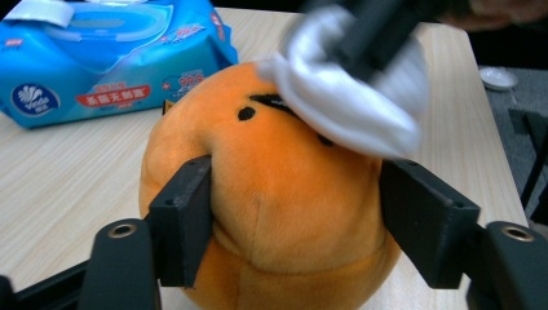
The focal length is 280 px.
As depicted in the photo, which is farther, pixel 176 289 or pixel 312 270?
pixel 176 289

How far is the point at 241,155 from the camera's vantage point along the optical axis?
8.1 cm

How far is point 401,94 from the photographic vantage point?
8.0 cm

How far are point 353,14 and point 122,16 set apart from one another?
0.870ft

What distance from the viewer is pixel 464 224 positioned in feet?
0.201

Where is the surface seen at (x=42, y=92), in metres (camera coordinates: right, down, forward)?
(-0.190, -0.052, 0.228)

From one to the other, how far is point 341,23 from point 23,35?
271 mm

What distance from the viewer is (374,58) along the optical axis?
0.267ft

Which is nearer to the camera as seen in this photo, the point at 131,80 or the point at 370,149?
the point at 370,149

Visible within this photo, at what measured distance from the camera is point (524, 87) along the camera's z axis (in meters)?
1.393

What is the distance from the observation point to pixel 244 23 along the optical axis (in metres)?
0.400

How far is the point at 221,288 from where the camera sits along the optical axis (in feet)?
0.267

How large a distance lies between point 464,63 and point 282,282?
332mm

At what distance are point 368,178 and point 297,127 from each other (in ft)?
0.092

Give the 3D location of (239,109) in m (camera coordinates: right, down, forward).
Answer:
(-0.011, -0.015, 0.090)

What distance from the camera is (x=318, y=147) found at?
8.1 cm

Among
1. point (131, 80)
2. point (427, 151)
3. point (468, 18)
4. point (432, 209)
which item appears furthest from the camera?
point (131, 80)
